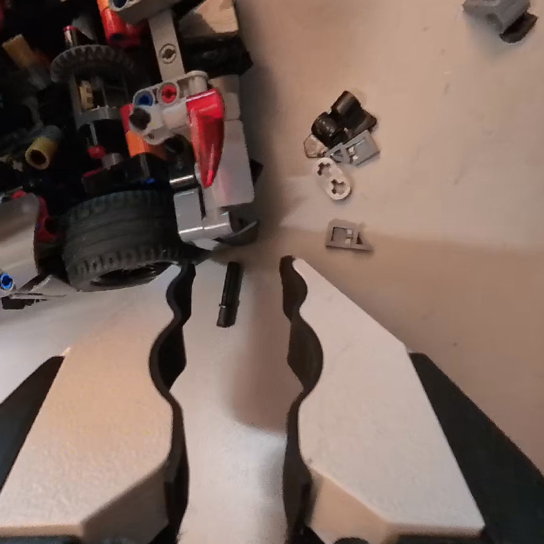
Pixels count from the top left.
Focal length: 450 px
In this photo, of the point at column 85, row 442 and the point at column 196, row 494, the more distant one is the point at column 196, row 494.
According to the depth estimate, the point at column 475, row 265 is 0.143 meters from the camera.
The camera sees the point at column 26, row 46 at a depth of 0.144 meters.
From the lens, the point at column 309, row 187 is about 0.158 meters away.
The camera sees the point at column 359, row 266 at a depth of 0.152 meters.
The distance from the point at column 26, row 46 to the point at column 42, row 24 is 0.009 meters.
